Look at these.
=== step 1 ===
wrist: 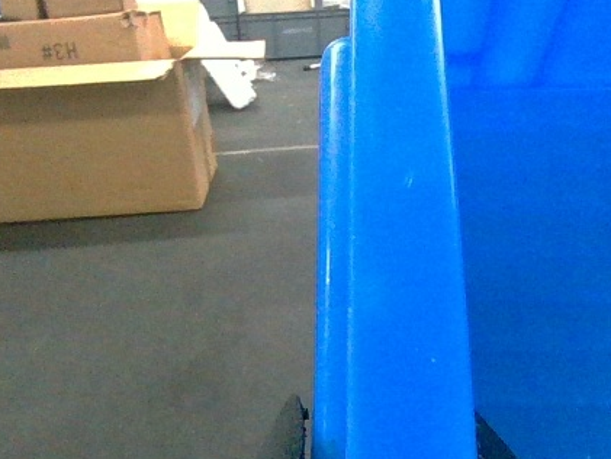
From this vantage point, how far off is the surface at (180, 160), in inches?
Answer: about 39.7 inches
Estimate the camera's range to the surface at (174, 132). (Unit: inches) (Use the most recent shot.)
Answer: about 38.9 inches
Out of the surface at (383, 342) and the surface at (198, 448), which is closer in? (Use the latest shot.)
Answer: the surface at (383, 342)
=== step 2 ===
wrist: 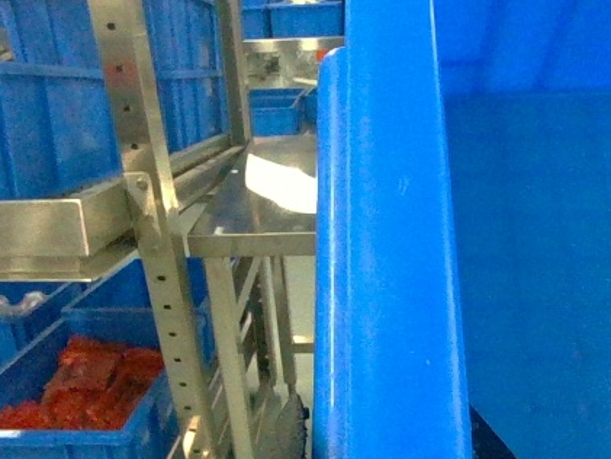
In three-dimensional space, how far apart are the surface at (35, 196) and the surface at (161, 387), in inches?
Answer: about 17.7 inches
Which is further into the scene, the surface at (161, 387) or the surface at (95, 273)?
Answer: the surface at (161, 387)
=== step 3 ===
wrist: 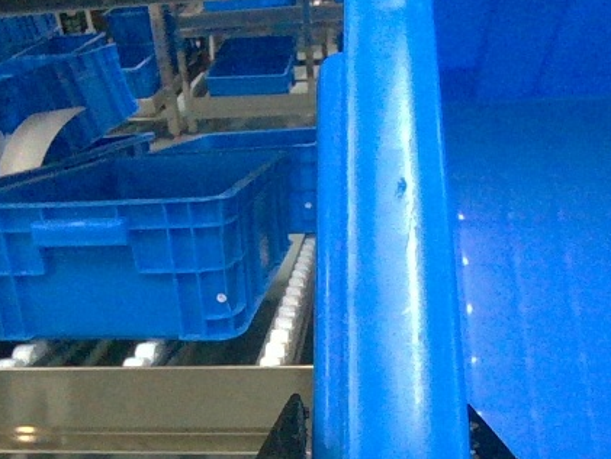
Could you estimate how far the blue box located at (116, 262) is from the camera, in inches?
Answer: about 25.1 inches
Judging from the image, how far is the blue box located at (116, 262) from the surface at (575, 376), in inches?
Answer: about 20.3 inches
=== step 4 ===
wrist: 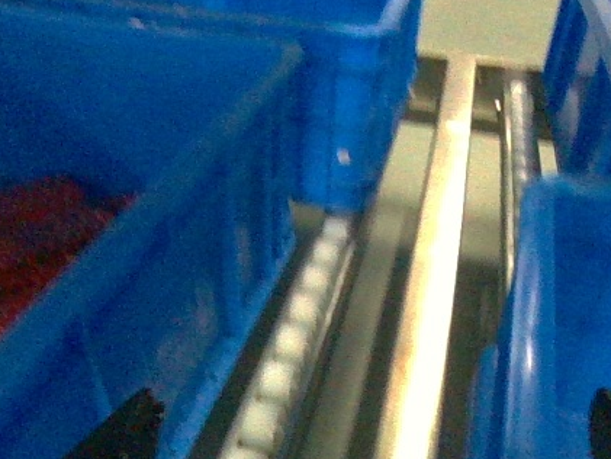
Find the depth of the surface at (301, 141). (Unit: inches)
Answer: about 20.1 inches
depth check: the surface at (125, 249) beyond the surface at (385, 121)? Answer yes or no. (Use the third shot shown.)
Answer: yes
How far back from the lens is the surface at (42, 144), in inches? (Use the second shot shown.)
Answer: about 30.8 inches
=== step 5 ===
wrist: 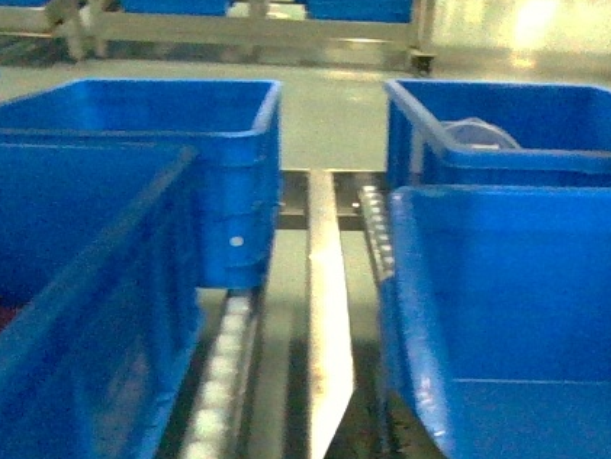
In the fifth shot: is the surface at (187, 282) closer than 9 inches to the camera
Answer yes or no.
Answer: no
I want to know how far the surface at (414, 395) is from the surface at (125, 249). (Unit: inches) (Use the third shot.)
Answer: about 23.3 inches
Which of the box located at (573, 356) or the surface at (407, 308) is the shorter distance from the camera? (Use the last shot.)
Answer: the surface at (407, 308)
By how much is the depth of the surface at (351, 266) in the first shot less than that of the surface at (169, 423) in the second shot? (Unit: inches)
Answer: 39.4 inches
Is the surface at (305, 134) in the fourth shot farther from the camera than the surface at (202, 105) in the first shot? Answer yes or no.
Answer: no
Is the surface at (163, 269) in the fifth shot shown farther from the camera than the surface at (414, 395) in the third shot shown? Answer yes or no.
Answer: yes
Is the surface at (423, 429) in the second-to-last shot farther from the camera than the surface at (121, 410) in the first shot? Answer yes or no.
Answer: no
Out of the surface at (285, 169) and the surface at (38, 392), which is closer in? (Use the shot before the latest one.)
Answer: the surface at (38, 392)
